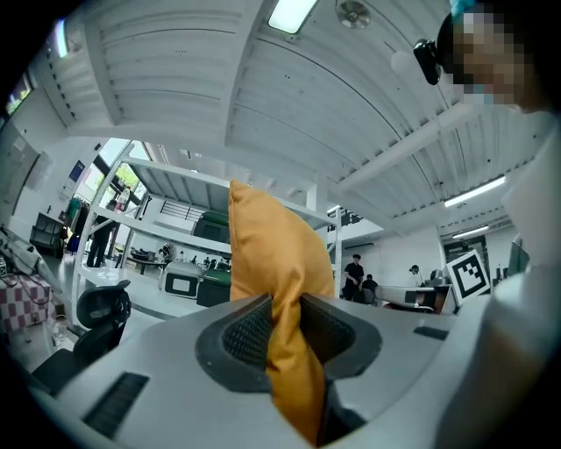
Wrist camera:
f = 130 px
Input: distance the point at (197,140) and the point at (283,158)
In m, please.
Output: ~1.2 meters
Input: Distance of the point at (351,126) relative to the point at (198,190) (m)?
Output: ~1.7 meters
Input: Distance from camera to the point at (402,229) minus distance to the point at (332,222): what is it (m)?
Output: ~1.6 meters
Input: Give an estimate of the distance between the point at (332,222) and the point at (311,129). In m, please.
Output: ~1.1 meters
